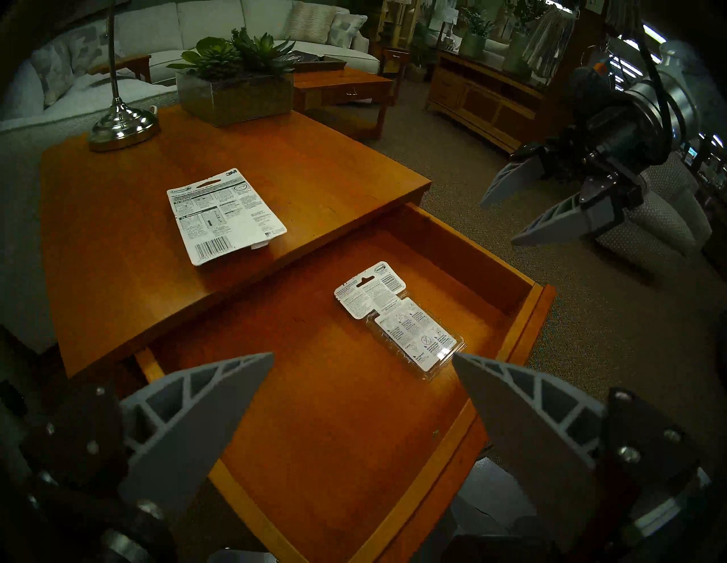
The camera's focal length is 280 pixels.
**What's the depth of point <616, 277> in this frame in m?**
1.52 metres.

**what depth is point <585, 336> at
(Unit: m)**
1.15 metres.

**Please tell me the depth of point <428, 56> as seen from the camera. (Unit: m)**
3.80 metres.

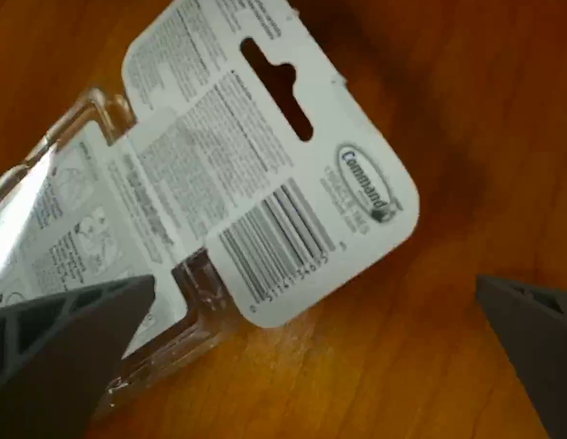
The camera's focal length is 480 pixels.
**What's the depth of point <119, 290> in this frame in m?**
0.10 metres.

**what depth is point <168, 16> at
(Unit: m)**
0.14 metres.

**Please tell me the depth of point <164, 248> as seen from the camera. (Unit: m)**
0.14 metres.

